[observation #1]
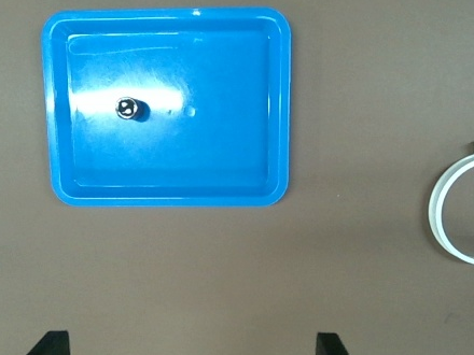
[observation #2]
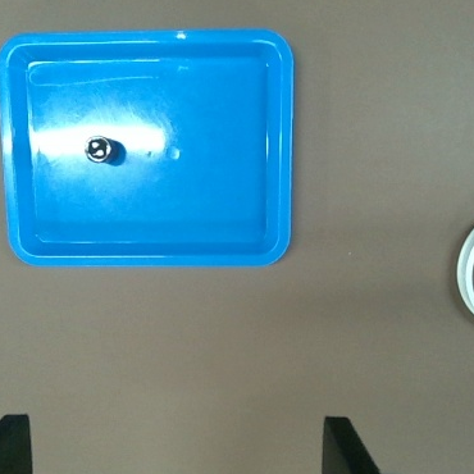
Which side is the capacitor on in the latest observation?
Left

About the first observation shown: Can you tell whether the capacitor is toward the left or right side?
Left

